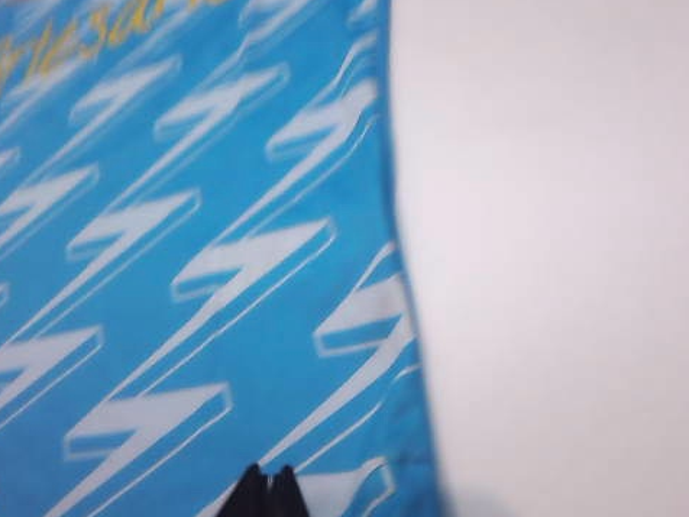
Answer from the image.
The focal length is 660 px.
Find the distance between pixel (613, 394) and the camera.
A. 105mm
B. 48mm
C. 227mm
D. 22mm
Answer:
C
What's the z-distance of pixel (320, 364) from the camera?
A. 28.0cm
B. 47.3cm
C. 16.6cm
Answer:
A
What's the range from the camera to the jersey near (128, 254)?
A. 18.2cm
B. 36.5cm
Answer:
B
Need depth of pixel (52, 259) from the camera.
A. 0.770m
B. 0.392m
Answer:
B
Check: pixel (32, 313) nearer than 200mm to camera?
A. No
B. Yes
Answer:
A
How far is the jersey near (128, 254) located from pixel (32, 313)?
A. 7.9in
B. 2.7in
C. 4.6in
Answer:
B
